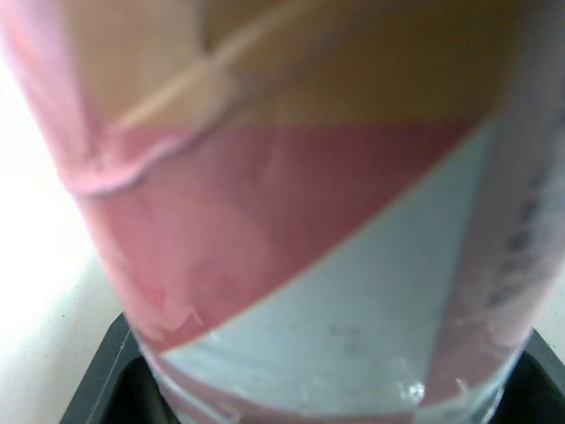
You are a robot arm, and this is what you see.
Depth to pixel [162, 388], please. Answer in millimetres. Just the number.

72

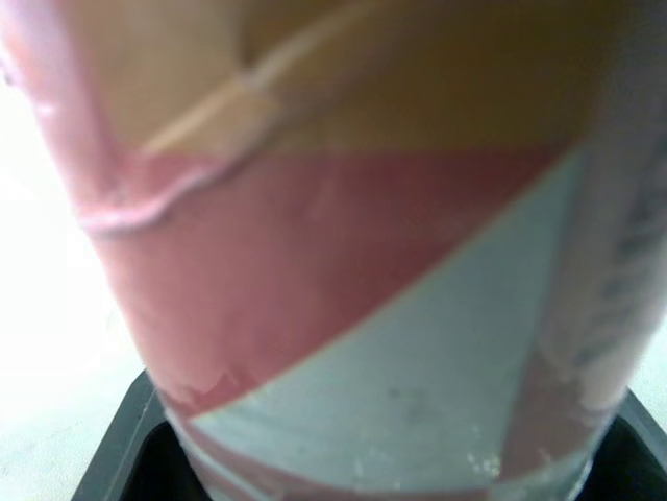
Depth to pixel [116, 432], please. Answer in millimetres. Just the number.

63

